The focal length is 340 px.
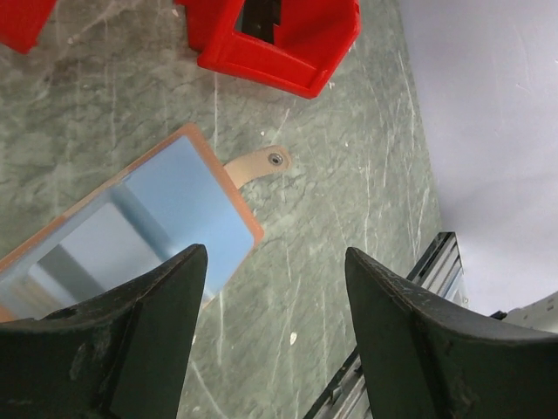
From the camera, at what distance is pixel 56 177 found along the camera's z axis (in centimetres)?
17.8

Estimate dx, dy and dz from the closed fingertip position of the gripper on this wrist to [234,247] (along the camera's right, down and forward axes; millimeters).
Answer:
(-32, 7, 97)

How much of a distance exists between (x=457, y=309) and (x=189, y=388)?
0.20 meters

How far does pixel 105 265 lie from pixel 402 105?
478mm

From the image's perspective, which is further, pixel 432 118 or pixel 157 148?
pixel 432 118

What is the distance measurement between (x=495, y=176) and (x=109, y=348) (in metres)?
0.65

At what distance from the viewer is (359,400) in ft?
1.23

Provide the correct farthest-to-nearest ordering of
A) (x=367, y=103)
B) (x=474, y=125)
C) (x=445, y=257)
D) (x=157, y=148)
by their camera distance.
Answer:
(x=445, y=257) > (x=474, y=125) > (x=367, y=103) > (x=157, y=148)

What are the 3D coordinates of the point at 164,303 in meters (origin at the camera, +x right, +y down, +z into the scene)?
(-0.033, 0.026, 0.098)

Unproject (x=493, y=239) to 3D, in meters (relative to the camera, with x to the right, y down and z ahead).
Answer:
(0.394, 0.051, 0.618)

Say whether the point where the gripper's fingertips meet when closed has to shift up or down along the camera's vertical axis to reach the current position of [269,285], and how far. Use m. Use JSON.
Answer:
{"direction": "down", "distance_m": 0.043}

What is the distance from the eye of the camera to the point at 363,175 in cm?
41.4

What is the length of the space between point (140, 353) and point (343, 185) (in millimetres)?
323

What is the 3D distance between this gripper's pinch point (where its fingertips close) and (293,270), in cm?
16.5

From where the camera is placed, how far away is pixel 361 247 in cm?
40.0

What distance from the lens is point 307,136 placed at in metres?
0.34

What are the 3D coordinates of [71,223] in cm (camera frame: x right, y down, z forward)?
(-10.2, 0.6, 16.7)

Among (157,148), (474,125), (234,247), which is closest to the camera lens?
(157,148)

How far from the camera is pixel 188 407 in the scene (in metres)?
0.23

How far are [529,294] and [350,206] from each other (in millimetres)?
467

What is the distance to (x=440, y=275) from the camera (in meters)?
0.59

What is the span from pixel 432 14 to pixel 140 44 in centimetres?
50.2

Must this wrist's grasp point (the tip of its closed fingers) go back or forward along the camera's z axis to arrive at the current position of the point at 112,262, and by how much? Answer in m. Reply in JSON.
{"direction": "forward", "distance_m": 0.030}

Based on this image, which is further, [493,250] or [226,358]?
[493,250]

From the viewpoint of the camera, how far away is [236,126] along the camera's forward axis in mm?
271

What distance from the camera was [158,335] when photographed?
9.3 cm
